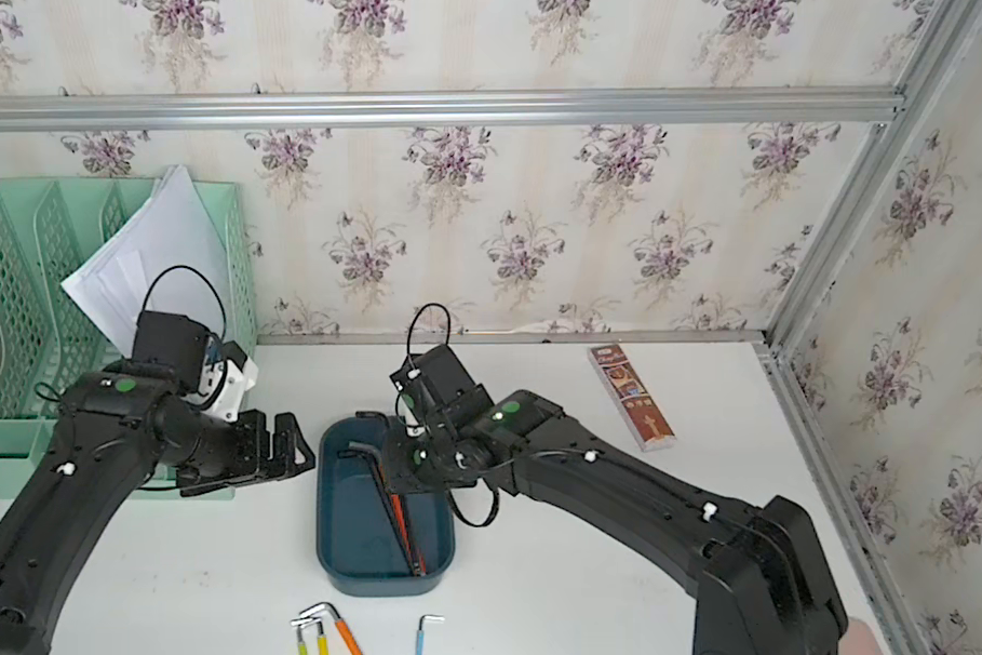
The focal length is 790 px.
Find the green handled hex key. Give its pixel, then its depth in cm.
(297, 627), 92.6 cm
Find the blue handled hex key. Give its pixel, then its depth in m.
(419, 636), 0.922 m
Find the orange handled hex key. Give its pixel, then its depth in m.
(346, 633), 0.921 m
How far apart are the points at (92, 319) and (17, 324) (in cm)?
25.7
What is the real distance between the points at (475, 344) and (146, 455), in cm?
75.3
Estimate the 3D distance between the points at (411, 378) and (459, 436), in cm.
7.1
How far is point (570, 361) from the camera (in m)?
1.232
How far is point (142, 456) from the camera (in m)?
0.586
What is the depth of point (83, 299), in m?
0.920
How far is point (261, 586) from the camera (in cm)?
96.2
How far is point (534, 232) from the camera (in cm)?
114.9
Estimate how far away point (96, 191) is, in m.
1.047
